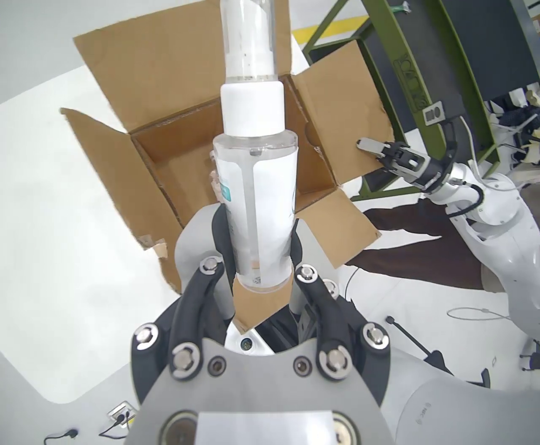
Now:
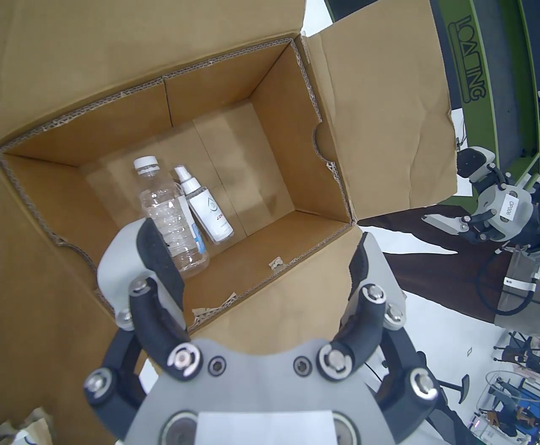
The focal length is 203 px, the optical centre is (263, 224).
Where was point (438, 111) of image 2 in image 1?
[375, 106]
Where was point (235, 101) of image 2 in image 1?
hidden
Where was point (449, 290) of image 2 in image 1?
[442, 266]
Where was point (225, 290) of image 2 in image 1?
hidden
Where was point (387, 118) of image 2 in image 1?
[346, 115]
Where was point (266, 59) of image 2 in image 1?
hidden
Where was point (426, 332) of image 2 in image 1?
[445, 340]
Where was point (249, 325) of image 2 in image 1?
hidden
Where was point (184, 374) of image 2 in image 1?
on the gripper
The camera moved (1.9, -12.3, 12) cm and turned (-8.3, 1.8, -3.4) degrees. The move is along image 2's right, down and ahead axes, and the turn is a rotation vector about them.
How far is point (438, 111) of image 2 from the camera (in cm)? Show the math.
Match in image 1: (375, 106)
Lens distortion: too large to triangulate
Estimated depth ~ 18.9 cm
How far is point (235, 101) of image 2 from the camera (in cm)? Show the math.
Match in image 1: hidden, so can't triangulate
Estimated depth ~ 33.0 cm
